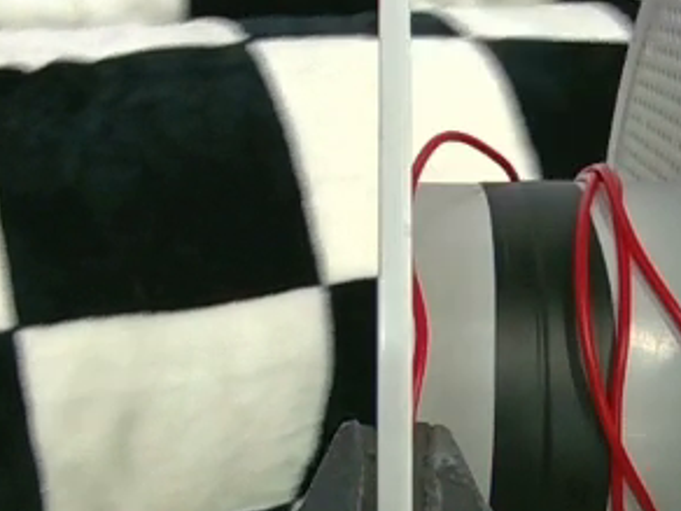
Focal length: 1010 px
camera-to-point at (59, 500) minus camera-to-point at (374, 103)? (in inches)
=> -3.8 inches
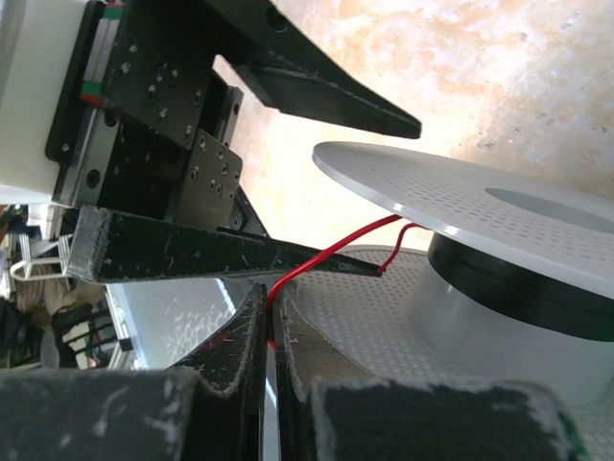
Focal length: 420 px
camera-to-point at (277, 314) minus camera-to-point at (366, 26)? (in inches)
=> -9.9 inches
